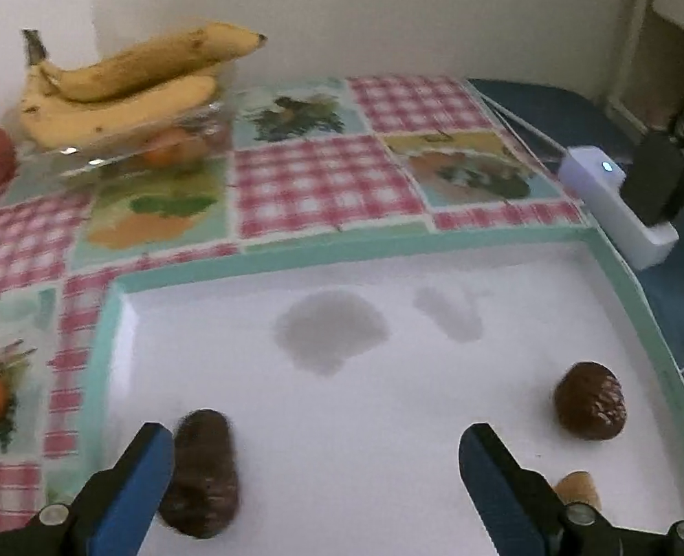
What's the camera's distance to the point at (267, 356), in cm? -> Approx. 20.4 centimeters
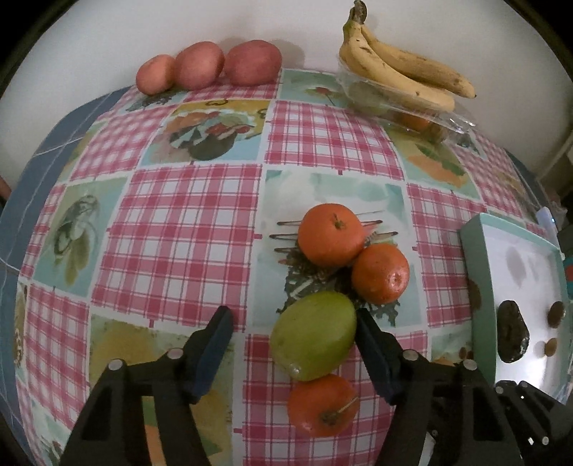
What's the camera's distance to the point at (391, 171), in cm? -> Approx. 17.1 centimeters
